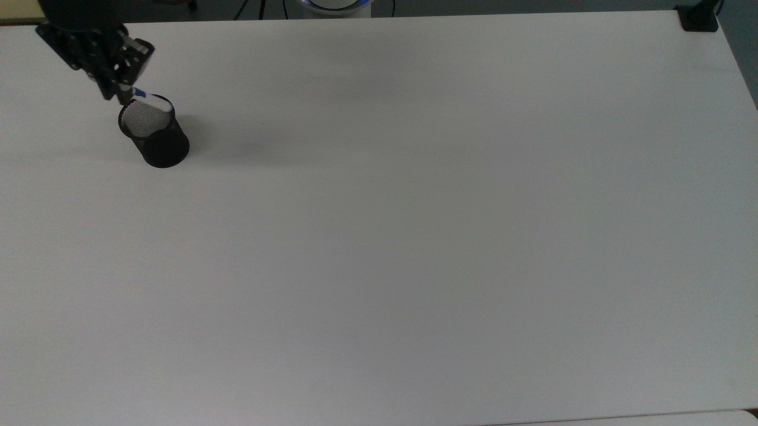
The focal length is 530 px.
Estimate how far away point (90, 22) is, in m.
0.537
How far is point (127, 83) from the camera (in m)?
0.617
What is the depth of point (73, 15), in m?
0.524
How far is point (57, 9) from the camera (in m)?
0.519
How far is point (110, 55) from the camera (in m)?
0.591
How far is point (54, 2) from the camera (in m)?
0.513
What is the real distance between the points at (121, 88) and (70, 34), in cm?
8.4
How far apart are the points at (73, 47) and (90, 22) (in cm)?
6.9
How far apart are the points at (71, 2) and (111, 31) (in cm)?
5.2
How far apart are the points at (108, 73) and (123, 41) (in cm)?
5.9
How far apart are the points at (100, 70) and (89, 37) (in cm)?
6.2
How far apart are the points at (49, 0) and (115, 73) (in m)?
0.112
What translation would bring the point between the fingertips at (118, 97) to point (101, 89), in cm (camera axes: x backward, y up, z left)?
2.3, 0.5, 0.9
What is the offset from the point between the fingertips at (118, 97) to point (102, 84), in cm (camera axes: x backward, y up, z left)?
2.7, 0.9, 0.6
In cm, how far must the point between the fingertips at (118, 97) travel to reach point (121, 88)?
3.3
